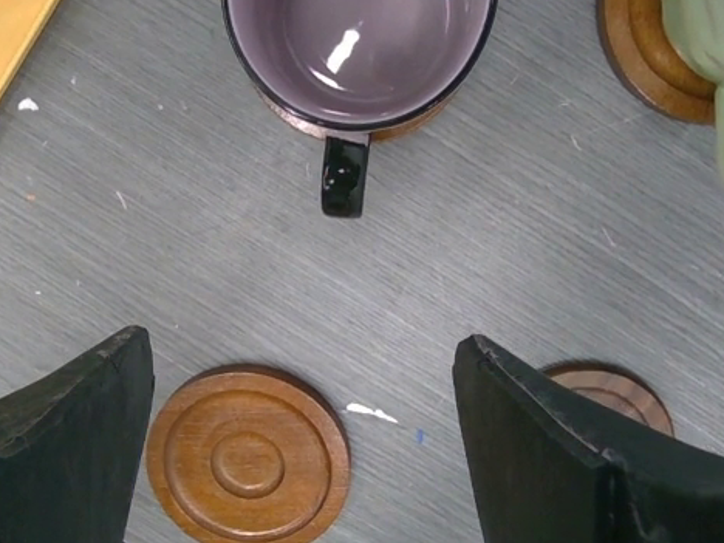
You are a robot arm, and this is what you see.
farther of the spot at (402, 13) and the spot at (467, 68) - the spot at (402, 13)
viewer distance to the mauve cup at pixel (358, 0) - 29.0 cm
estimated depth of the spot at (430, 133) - 31.6 cm
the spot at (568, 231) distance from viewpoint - 32.5 cm
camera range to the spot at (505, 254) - 32.9 cm
